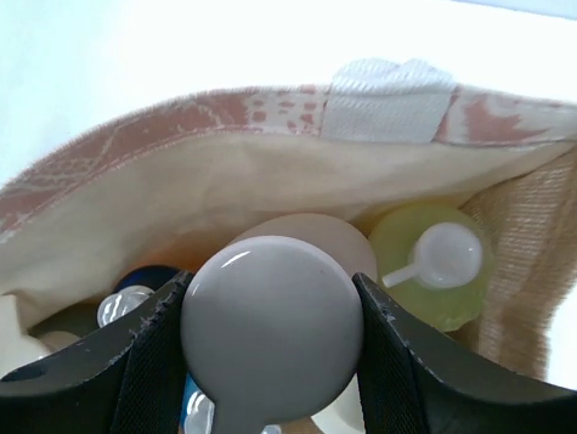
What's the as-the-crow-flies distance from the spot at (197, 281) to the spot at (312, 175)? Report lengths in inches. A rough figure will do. 4 in
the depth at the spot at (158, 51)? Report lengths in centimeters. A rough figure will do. 44 cm
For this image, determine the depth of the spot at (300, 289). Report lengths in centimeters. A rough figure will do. 12 cm
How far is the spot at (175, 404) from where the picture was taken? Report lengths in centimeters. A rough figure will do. 12 cm
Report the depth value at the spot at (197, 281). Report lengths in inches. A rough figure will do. 5 in
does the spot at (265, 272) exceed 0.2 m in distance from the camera no
